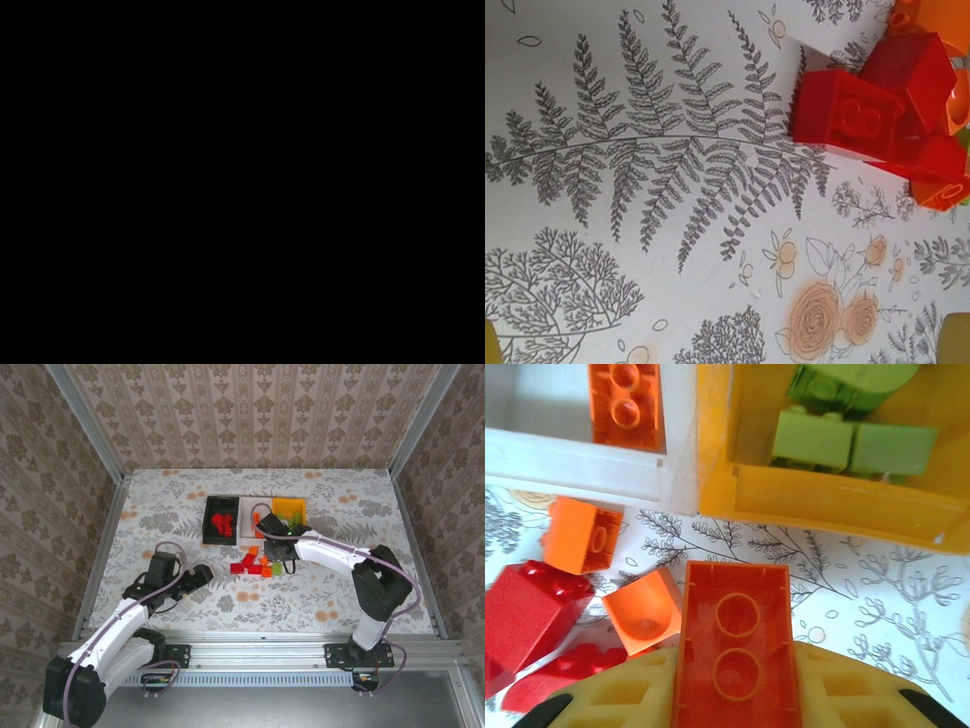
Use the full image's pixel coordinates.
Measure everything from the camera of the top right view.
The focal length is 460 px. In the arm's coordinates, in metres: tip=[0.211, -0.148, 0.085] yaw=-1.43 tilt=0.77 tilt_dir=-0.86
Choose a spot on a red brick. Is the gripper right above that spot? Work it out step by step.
Red brick: at (860, 114)
Where the gripper would land: (576, 262)
Gap right in the image ~ 0.121 m
Gap up in the image ~ 0.048 m
Image right, in the arm's axes = (cos(yaw), sin(yaw)) = (cos(-1.43), sin(-1.43)) = (0.140, -0.990)
Image up, in the arm's axes = (-sin(yaw), cos(yaw)) = (0.990, 0.140)
Move = gap right * image right + gap up * image up = 0.121 * (0.140, -0.990) + 0.048 * (0.990, 0.140) = (0.064, -0.113) m
Target = tip + move = (0.211, -0.148) + (0.064, -0.113) = (0.275, -0.261) m
Length of the move = sqrt(0.064**2 + (-0.113)**2) = 0.130 m
Lined up (within 0.02 m)? 0.130 >= 0.02, so no
